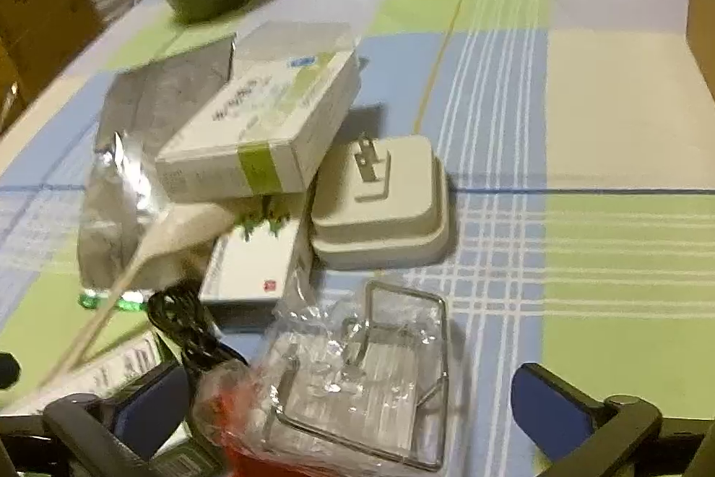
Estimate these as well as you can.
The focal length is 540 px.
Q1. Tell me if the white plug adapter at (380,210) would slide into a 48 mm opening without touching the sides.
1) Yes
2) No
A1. 2) No

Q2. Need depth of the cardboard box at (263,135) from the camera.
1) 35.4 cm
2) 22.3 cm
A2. 2) 22.3 cm

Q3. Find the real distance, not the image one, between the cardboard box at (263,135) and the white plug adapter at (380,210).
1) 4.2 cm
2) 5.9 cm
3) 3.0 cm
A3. 2) 5.9 cm

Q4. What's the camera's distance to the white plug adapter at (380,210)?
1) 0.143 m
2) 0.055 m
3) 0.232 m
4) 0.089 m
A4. 3) 0.232 m

